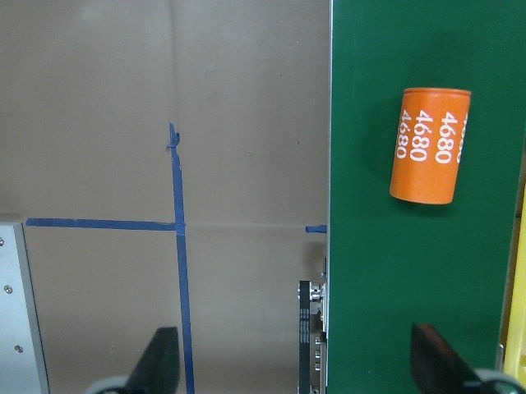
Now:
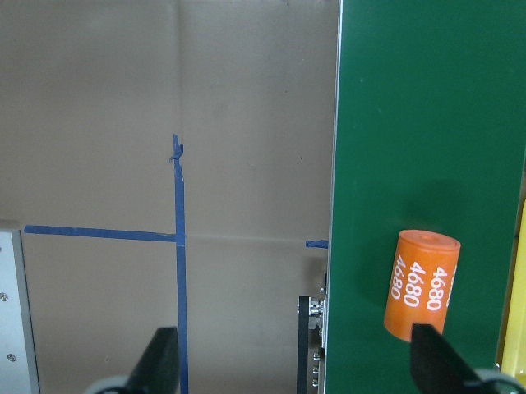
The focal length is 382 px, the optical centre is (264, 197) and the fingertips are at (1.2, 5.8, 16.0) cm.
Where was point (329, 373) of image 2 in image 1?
[330, 362]
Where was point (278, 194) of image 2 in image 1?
[276, 179]
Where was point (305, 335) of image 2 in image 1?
[306, 320]
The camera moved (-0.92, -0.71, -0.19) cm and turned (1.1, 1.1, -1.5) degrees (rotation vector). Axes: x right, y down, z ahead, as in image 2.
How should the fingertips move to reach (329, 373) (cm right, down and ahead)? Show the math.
Match in image 1: (330, 362)
Lens distortion: small
Without the rotation = (330, 362) rotated by (-1.1, -1.1, 1.5) degrees = (319, 372)
Parallax in x = 319 - 329 = -10 px
Pixels from centre = 319 - 264 = 55 px
Depth = (focal length * move right - pixels from centre * move ahead) / parallax = (382 * (-0.92) - 55 * (-0.19)) / (-10) = (-351.44 - (-10.45)) / (-10) = -340.99 / (-10) = 34.1 cm
Right of the camera = (x - centre x) * depth / focal length = (329 - 264) * 34.1 / 382 = 5.8 cm
Down from the camera = (y - centre y) * depth / focal length = (373 - 197) * 34.1 / 382 = 15.7 cm
From the fingertips = (right, down, depth) - fingertips = (5.8, 15.7, 34.1) - (1.2, 5.8, 16.0) = (4.6, 9.9, 18.1) cm
Would the fingertips close on that exact spot? no
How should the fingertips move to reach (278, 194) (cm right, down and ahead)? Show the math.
Match in image 1: (276, 179)
Lens distortion: small
Without the rotation = (276, 179) rotated by (-1.1, -1.1, 1.5) degrees = (269, 187)
Parallax in x = 269 - 278 = -9 px, too small to triangulate
Estimated depth ~ 39.8 cm
Right of the camera = (x - centre x) * depth / focal length = (278 - 264) * 39.8 / 382 = 1.5 cm
Down from the camera = (y - centre y) * depth / focal length = (194 - 197) * 39.8 / 382 = -0.3 cm
From the fingertips = (right, down, depth) - fingertips = (1.5, -0.3, 39.8) - (1.2, 5.8, 16.0) = (0.3, -6.1, 23.8) cm
Would the fingertips close on that exact spot? no
